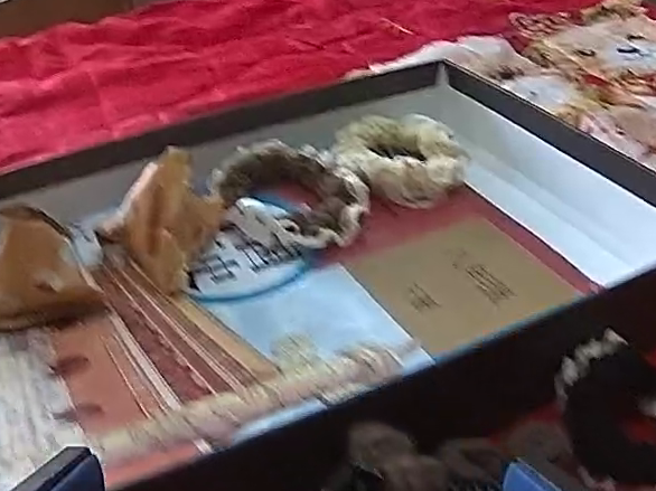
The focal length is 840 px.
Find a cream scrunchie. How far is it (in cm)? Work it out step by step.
Pixel: (411, 159)
Edges: (336, 161), (467, 161)
Apparent size = 467 - 336 = 131 px
Real size ≈ 6.3 cm
Depth = focal length * real size / apparent size = 840 * 6.3 / 131 = 40.4 cm
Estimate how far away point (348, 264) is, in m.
0.351
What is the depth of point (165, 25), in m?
0.642
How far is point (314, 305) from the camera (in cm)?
32.8
